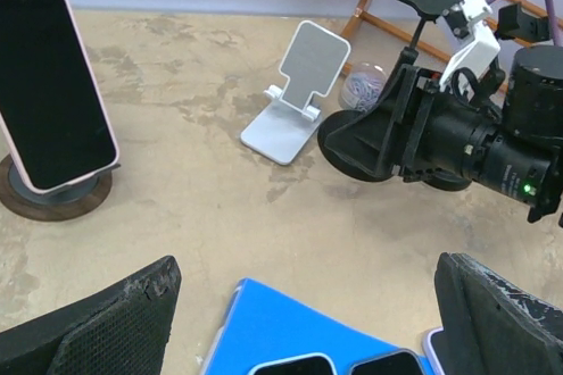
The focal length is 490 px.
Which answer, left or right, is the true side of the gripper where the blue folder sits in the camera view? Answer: left
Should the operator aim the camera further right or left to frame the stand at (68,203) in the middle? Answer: left
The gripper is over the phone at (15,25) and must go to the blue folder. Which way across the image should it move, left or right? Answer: right
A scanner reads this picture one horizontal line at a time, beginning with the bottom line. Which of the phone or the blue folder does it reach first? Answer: the blue folder
